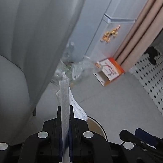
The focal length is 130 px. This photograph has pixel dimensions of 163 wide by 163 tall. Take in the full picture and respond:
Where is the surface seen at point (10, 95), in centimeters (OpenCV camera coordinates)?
(-25.4, 5.3, 41.2)

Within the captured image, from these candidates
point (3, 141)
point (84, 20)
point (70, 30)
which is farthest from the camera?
point (84, 20)

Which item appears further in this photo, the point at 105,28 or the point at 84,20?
the point at 84,20

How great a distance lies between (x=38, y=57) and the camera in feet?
1.164

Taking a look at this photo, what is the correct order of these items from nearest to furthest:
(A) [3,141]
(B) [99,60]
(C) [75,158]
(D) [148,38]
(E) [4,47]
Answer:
(C) [75,158] < (A) [3,141] < (E) [4,47] < (D) [148,38] < (B) [99,60]

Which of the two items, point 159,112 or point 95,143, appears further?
point 159,112

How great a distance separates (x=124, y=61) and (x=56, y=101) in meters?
0.805

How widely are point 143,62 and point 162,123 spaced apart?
0.932 metres

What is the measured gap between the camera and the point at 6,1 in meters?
0.341

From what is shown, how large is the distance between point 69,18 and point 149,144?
31.1 centimetres

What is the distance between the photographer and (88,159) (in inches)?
2.77

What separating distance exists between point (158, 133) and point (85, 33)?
1227mm

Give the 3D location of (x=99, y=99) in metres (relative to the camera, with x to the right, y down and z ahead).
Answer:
(0.160, 0.153, 1.105)

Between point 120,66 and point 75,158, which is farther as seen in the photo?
point 120,66

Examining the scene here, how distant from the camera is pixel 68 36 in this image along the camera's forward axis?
286 millimetres

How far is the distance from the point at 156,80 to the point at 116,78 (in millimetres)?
849

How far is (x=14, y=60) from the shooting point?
48.6 cm

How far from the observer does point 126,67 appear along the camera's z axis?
4.320 ft

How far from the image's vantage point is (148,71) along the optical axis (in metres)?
1.686

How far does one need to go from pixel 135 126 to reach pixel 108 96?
0.386 m

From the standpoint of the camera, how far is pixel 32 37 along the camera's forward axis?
36.7 centimetres

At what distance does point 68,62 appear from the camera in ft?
3.296

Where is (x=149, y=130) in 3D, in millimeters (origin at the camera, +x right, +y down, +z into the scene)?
(692, 487, 1101)
